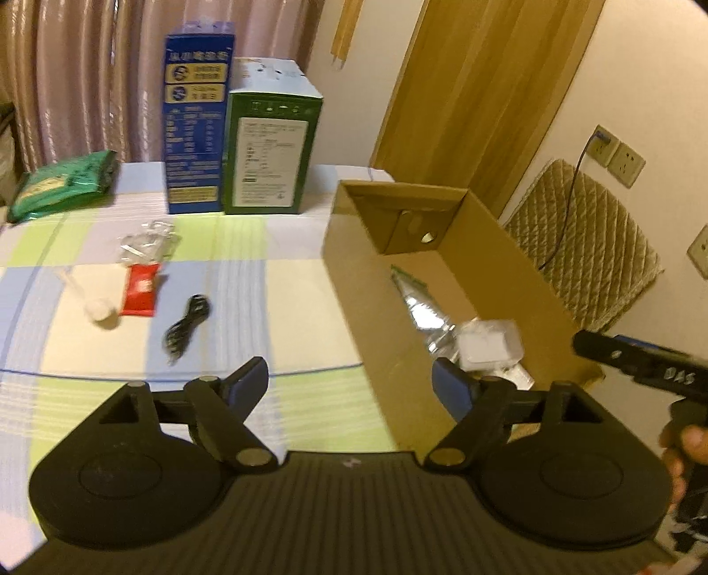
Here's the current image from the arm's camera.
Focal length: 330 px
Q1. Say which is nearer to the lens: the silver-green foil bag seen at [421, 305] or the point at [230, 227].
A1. silver-green foil bag seen at [421, 305]

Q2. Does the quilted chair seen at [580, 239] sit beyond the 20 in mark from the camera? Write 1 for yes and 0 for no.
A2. 1

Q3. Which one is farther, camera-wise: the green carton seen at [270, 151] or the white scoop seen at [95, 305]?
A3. green carton

